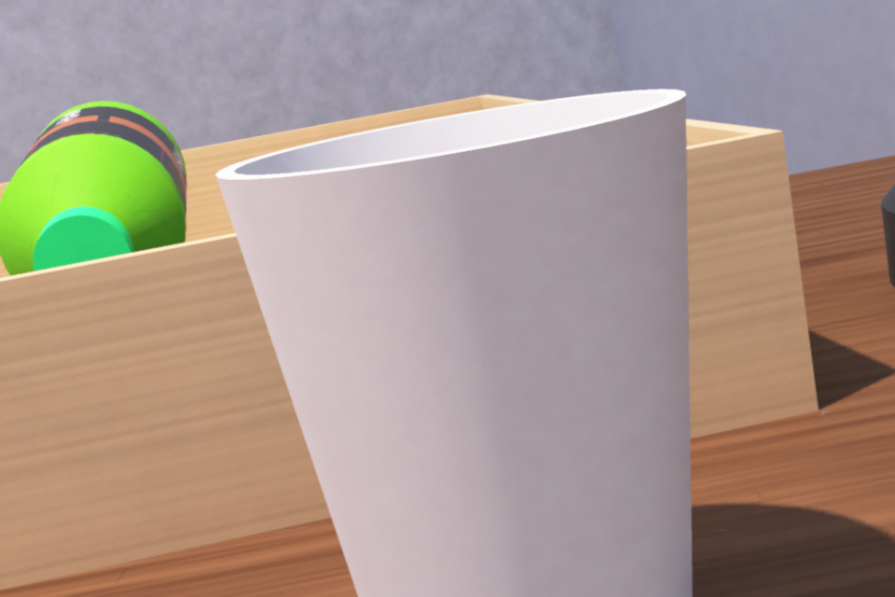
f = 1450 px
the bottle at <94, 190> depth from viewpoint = 46.7 cm.
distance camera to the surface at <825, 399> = 39.2 cm.
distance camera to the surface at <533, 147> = 21.4 cm.
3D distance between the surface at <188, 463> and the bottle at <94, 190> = 14.1 cm.
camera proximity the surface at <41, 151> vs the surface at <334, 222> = The surface at <334, 222>.
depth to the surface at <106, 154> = 48.0 cm.
